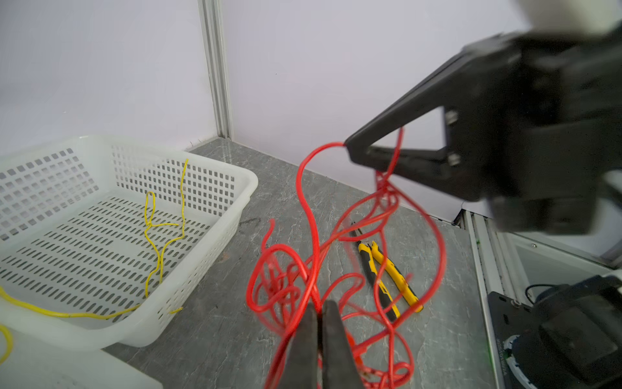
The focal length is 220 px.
Operator: The surface at (411, 231) vs the surface at (113, 302): is the first one nearer the camera?
Robot: No
Operator: Is the surface at (89, 89) or the surface at (555, 123) the nearer one? Reply in plain English.
Robot: The surface at (555, 123), by the look of it.
Operator: What is the depth value of the surface at (342, 370)? Reply in plain English.
Robot: That's 57 mm.
Operator: Estimate the distance from the camera to the surface at (470, 233). Reply in plain English.
Robot: 483 mm or so.
Operator: Tell me how far into the scene the surface at (106, 234) sits, measured from the camera. Reply in plain English.
Robot: About 350 mm.
Operator: how far between the surface at (555, 123) and the surface at (106, 234)
Reply in plain English.
Robot: Best guess: 506 mm.
